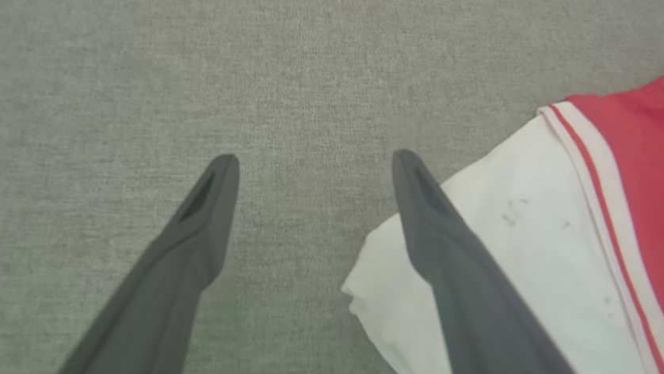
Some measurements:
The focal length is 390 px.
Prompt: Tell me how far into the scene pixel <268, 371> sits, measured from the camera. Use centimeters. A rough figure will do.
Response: 14

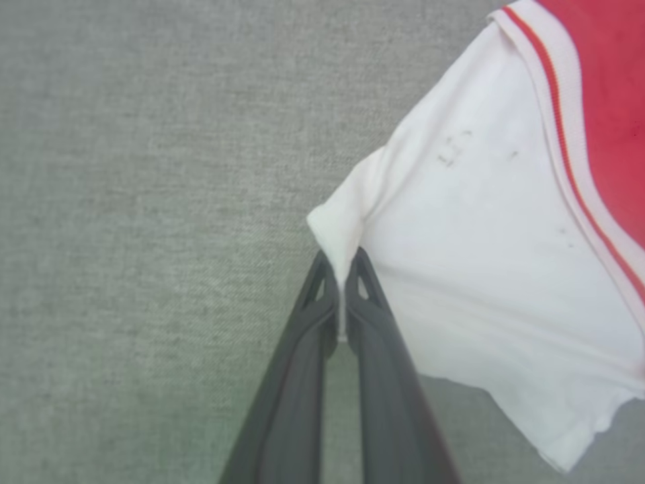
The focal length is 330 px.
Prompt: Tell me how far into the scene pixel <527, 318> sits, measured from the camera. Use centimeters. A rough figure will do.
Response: 10

